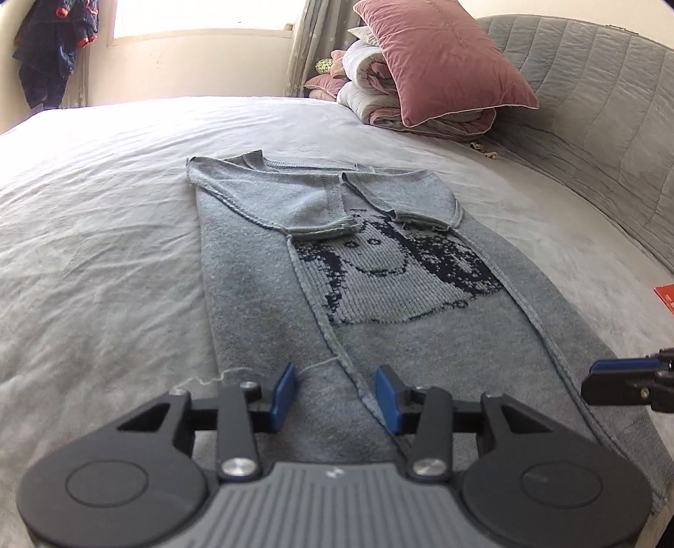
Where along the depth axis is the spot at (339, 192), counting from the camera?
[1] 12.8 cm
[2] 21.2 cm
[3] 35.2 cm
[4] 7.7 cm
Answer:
3
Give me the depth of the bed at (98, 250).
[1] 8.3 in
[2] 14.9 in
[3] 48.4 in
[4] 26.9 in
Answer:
1
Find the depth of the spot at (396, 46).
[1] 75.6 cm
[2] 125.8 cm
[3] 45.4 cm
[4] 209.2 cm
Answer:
1
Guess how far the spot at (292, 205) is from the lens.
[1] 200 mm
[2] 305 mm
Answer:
2
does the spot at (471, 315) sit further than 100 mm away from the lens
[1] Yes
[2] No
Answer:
1
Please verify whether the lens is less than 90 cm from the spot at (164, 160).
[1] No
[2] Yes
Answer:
2
